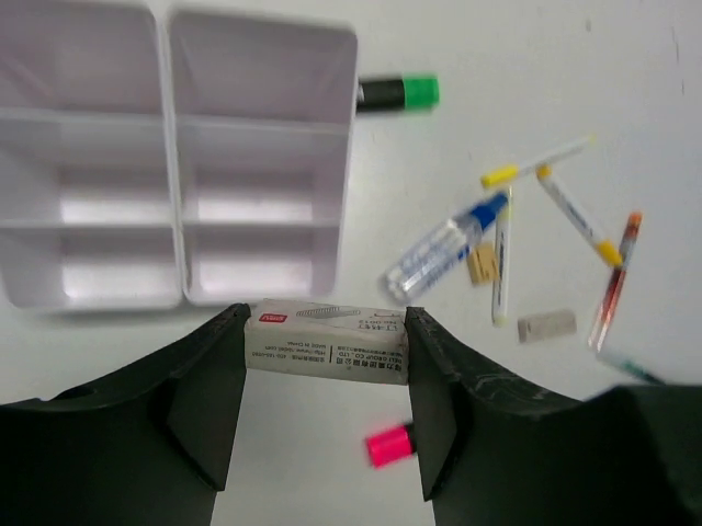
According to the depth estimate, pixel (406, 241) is 36.9 cm from the camera.
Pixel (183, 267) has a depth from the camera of 25.1 cm.
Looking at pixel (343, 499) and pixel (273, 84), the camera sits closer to pixel (273, 84).
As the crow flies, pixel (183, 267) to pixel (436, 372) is 19.5 cm.
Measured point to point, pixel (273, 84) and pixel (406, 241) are 16.6 cm apart.
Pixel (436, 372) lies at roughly 9.4 cm from the camera.
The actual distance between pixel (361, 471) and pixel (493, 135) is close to 31.7 cm.
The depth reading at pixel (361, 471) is 36.0 cm.
